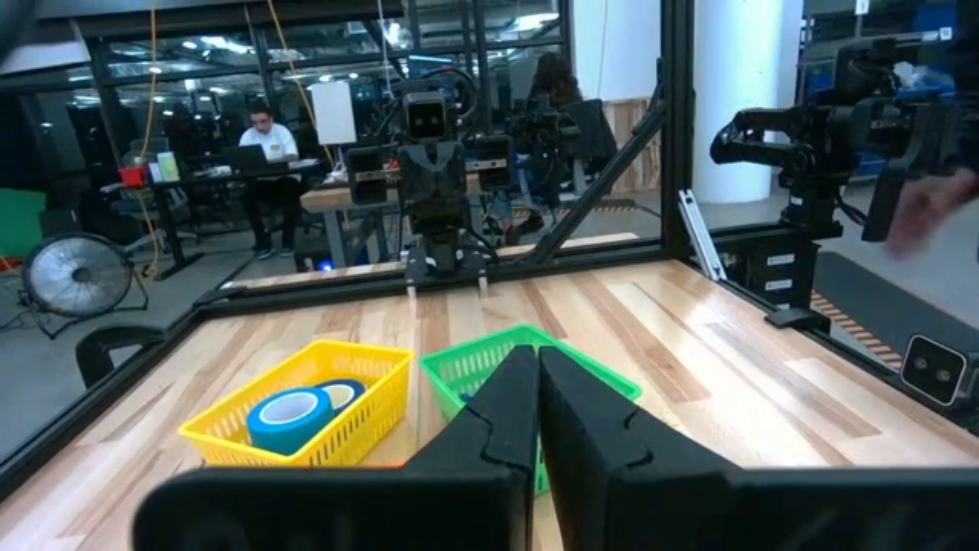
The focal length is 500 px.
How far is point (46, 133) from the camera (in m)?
3.884
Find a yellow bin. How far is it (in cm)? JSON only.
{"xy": [331, 360], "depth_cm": 46.9}
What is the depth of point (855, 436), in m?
0.358
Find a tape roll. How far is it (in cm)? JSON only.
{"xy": [291, 415], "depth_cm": 36.4}
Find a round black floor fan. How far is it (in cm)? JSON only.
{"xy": [80, 276], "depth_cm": 315.7}
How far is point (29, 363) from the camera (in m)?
2.782
